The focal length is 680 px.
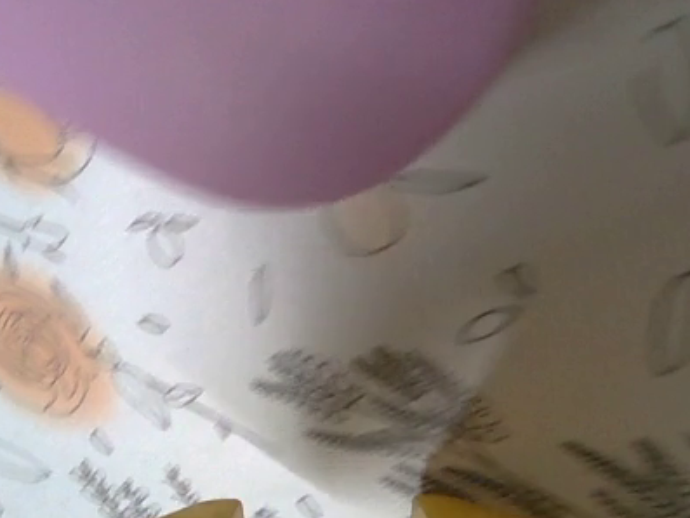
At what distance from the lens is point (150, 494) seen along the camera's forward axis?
11.3 centimetres

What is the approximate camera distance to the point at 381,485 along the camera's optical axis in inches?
3.73

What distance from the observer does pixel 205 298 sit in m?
0.091

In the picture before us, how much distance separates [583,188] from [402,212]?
1.9 centimetres

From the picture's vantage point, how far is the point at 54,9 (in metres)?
0.051

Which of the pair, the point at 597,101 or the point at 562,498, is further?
the point at 562,498

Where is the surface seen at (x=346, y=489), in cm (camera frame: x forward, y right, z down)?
(9.7, 0.0, 3.3)

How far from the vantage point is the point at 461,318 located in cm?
7.9

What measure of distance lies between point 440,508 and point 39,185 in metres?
0.069

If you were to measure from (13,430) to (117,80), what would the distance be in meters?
0.091

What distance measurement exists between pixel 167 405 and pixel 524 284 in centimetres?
5.8

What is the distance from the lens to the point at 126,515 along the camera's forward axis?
0.389 ft

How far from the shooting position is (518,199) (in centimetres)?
7.1

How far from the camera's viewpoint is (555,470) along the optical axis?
3.30 inches

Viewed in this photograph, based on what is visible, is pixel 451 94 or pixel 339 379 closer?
pixel 451 94

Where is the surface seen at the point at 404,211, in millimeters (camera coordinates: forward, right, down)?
(76, 6, -5)

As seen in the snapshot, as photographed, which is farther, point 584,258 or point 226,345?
point 226,345

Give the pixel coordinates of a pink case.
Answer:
[192,13]
